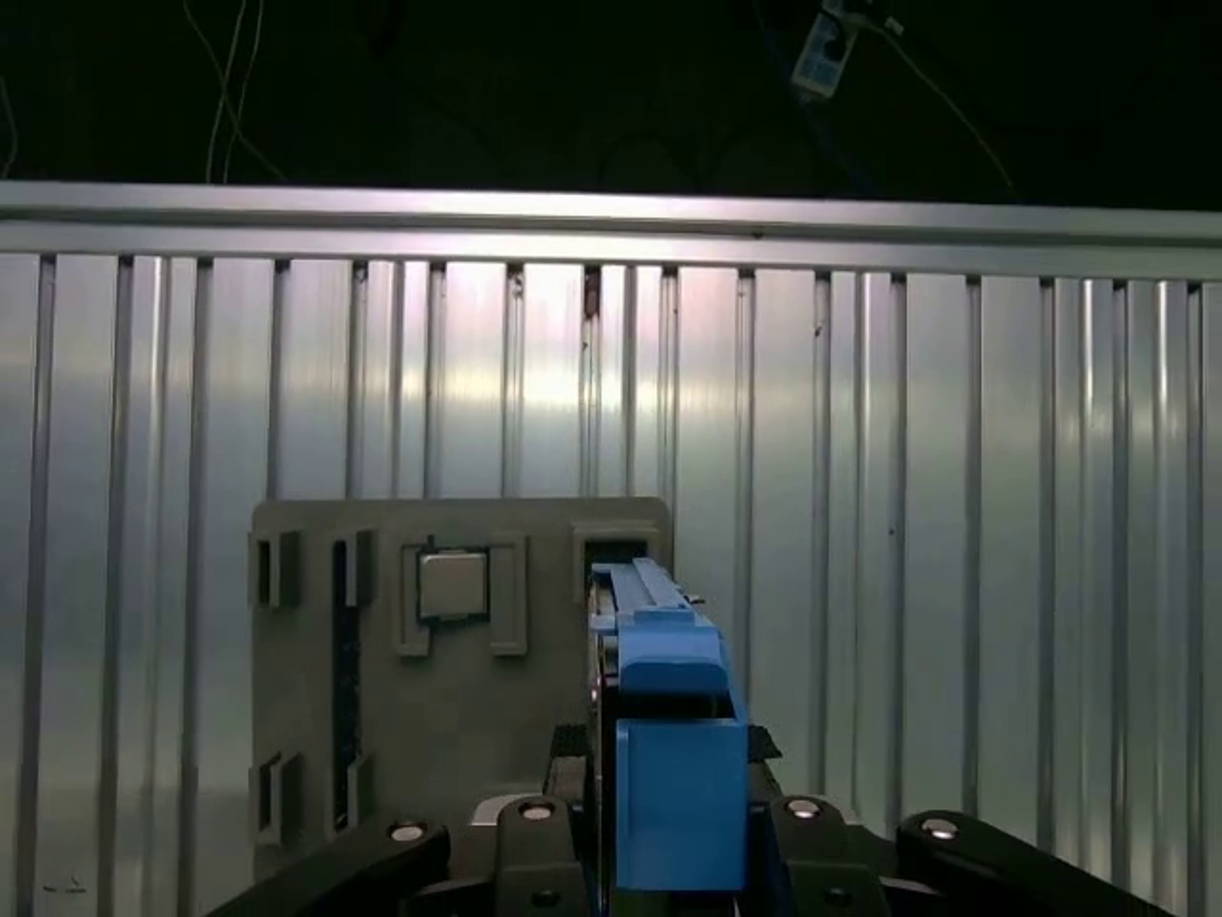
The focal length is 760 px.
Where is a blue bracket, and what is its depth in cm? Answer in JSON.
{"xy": [680, 763], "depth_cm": 11.9}
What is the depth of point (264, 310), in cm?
38.8
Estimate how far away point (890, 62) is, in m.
1.251
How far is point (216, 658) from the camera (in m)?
0.382
